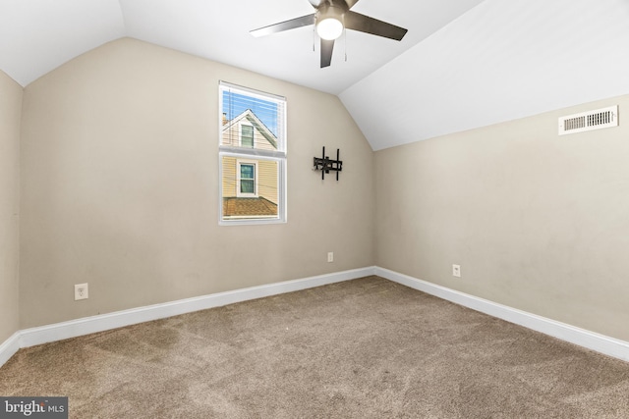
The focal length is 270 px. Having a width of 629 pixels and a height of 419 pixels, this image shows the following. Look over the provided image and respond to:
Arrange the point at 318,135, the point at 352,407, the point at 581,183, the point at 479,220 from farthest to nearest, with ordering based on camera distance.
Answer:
the point at 318,135
the point at 479,220
the point at 581,183
the point at 352,407

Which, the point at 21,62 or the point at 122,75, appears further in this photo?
the point at 122,75

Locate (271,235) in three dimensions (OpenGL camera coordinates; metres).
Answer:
(-0.51, -0.32, -3.16)

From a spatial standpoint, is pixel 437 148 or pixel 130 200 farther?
pixel 437 148

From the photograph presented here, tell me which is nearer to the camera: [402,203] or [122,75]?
[122,75]

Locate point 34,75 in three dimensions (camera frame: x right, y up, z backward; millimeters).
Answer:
(-2072, 998, -1975)

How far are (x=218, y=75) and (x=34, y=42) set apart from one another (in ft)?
4.56

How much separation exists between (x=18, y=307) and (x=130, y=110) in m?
1.76

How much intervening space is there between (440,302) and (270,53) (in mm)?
3166

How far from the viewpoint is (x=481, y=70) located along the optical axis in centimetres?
233

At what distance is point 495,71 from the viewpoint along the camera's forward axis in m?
2.26

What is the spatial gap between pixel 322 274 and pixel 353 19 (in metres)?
2.78

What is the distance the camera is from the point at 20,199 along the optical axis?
198cm

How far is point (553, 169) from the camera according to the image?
2.21m

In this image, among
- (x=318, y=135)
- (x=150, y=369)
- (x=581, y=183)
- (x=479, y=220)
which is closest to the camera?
(x=150, y=369)

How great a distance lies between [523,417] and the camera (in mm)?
1344

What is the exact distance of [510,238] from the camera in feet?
8.21

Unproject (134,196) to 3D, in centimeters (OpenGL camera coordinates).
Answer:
(-162, 11, -239)

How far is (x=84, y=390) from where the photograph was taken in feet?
5.03

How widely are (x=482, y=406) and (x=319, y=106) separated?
3.30 meters

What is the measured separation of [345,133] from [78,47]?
9.28 ft

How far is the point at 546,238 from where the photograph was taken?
2260mm

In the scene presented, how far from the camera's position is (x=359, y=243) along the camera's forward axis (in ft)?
12.7
